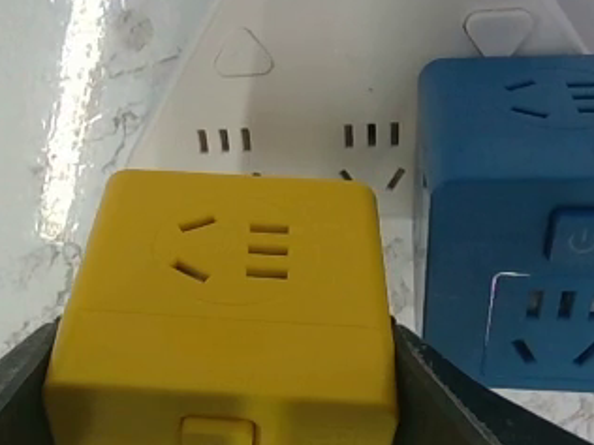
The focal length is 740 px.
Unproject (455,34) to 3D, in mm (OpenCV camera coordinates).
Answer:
(40, -48, 191)

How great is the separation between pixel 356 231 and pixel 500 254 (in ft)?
0.101

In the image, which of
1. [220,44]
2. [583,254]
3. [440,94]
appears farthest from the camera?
[220,44]

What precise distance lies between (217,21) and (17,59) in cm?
8.9

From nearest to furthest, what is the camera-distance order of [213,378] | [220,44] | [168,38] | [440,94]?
1. [213,378]
2. [440,94]
3. [220,44]
4. [168,38]

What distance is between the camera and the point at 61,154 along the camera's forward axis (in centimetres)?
25.4

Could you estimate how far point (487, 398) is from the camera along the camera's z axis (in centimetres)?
10.5

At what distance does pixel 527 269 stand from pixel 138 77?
0.475 ft

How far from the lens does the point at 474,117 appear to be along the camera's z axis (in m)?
0.165

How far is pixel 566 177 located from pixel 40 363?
102 mm

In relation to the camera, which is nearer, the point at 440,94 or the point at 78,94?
the point at 440,94

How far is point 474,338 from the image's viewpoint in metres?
0.168

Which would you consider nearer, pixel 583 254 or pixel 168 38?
pixel 583 254

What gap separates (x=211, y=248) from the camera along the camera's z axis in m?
0.141

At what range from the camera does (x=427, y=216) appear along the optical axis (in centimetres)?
15.1

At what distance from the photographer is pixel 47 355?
0.122 meters

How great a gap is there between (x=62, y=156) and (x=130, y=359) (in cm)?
15.3

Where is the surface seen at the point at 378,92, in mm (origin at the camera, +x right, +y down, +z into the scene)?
(22, -35, 201)

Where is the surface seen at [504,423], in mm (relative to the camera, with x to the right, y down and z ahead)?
(26, 26, 95)

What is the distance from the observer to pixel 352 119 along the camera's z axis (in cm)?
20.6

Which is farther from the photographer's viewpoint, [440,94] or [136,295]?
[440,94]

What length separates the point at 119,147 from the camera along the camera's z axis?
0.252m
